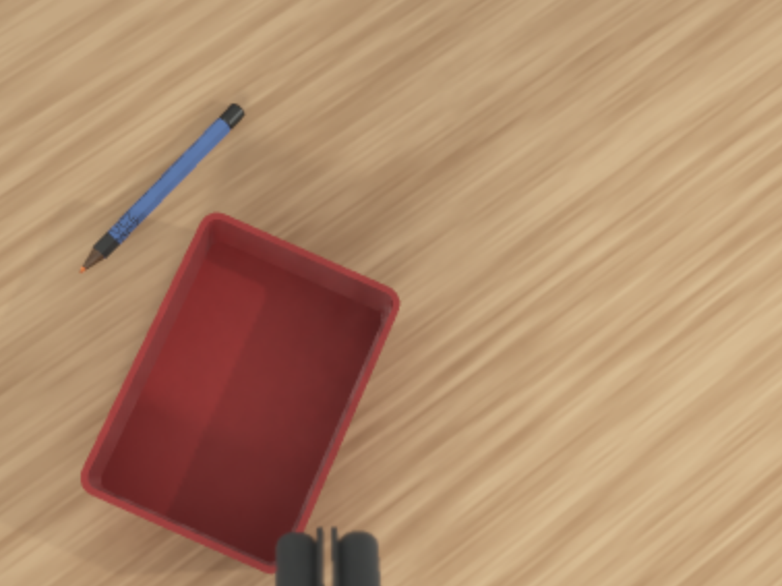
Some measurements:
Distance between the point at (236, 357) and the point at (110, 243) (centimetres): 7.9
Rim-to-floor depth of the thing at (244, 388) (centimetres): 4.0
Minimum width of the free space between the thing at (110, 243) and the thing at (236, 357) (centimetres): 2.8
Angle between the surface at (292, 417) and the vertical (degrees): 90
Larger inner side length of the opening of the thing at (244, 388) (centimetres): 12.6
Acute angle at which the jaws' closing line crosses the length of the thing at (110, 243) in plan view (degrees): 48
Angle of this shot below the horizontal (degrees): 76
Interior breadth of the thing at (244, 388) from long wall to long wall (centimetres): 8.8
